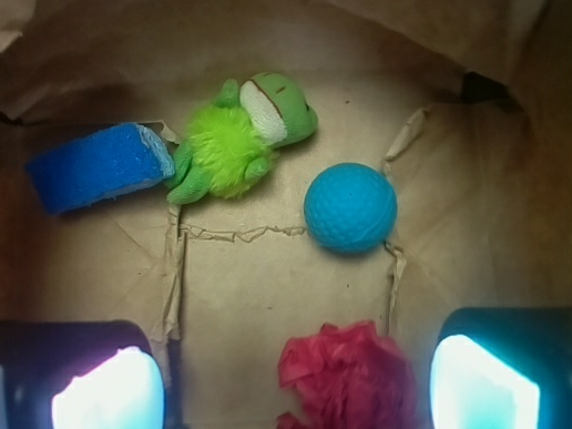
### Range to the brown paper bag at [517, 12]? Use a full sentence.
The brown paper bag at [517, 12] has a depth from the camera of 9.2 cm.

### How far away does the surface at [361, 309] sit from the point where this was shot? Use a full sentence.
The camera is separated from the surface at [361, 309] by 18.0 cm.

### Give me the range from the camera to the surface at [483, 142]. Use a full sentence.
The camera is separated from the surface at [483, 142] by 18.2 cm.

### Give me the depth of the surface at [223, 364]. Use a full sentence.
The z-distance from the camera to the surface at [223, 364] is 17.5 cm.

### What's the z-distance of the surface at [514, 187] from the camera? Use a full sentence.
The range from the camera to the surface at [514, 187] is 17.6 cm.

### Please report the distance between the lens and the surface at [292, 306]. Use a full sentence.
Seen from the camera, the surface at [292, 306] lies at a depth of 18.0 cm.

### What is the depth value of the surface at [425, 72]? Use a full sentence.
The surface at [425, 72] has a depth from the camera of 18.5 cm.

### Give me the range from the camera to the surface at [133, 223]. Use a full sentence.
The surface at [133, 223] lies at roughly 18.2 cm from the camera.

